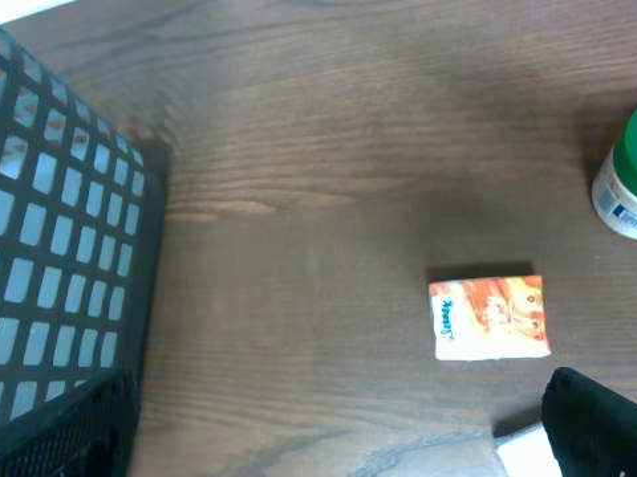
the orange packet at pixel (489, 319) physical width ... 70 mm.
